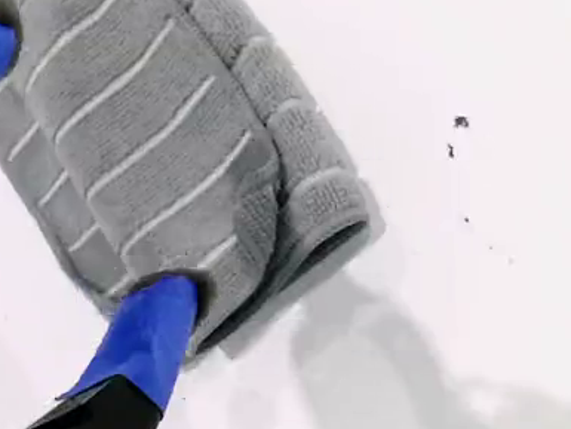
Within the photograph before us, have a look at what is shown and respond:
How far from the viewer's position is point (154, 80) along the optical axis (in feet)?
0.733

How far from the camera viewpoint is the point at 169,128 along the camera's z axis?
22.1 cm

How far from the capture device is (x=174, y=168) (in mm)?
221

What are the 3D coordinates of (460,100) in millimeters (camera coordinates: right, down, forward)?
(51, -33, 199)

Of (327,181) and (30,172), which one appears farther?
(30,172)

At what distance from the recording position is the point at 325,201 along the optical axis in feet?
0.661

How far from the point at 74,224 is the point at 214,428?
0.095 meters

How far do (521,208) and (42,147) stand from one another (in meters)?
0.178

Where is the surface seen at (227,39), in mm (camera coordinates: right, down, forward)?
(-19, -58, 219)

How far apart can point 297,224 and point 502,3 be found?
84 millimetres

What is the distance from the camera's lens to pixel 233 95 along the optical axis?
215mm

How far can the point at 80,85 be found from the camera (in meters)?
0.233

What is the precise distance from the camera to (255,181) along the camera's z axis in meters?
0.209

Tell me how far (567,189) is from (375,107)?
0.195 feet

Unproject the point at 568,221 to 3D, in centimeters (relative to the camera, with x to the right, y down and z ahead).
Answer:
(7.6, 0.2, 18.8)

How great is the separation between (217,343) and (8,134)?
0.407 ft

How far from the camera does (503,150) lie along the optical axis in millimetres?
195

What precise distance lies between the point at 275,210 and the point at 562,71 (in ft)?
0.289

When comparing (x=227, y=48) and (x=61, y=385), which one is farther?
(x=61, y=385)

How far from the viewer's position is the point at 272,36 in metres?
0.222
